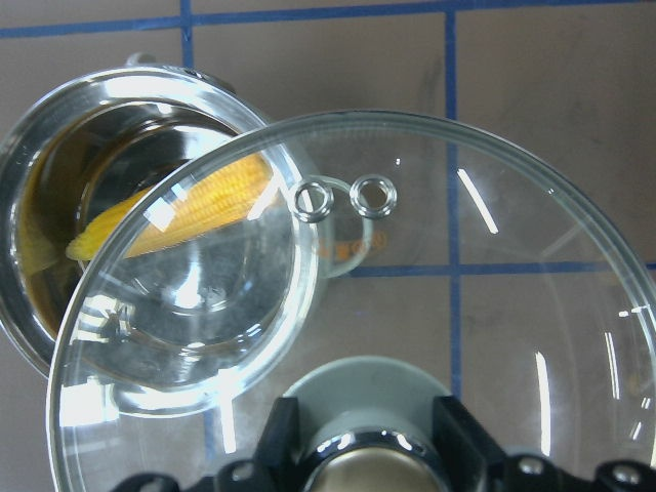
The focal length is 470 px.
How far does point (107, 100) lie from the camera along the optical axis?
32.8 centimetres

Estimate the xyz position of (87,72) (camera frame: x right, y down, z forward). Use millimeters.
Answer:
(-234, -162, 448)

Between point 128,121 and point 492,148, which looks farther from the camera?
point 128,121

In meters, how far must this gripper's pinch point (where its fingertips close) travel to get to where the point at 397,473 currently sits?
0.038

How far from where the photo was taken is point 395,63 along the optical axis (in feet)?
1.417

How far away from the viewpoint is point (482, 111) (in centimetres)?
43.2

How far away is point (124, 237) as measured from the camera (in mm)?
198

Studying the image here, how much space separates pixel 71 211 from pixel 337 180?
28.5 centimetres

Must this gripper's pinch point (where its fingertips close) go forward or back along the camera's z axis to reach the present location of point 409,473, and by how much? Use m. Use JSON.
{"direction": "back", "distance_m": 0.038}

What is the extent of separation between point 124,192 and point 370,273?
9.49 inches

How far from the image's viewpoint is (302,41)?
0.435 m

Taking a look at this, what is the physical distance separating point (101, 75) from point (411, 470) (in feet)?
1.032

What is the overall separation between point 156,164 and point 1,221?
0.399 ft

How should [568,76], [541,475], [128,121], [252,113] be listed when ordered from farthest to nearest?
[568,76], [128,121], [252,113], [541,475]

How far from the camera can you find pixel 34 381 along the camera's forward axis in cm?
48.1

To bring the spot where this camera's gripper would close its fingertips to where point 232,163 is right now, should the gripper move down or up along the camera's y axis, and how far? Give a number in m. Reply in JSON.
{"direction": "up", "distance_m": 0.094}

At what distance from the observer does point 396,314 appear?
0.467 meters

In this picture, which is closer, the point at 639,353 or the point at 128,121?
the point at 639,353

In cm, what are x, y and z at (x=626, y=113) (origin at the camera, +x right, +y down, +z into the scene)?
(26.4, -11.7, 42.6)

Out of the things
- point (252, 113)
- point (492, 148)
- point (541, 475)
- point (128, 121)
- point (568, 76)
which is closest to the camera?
point (541, 475)

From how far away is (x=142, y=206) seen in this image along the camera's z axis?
198mm

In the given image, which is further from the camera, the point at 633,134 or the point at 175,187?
the point at 633,134

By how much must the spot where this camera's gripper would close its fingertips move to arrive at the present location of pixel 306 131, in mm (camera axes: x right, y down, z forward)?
(-22, -107, 38)

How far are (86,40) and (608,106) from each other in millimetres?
487

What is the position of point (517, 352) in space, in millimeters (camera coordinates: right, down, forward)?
(168, 101, 436)

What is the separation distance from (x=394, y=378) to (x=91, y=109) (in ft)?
0.960

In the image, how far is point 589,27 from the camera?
42.0 cm
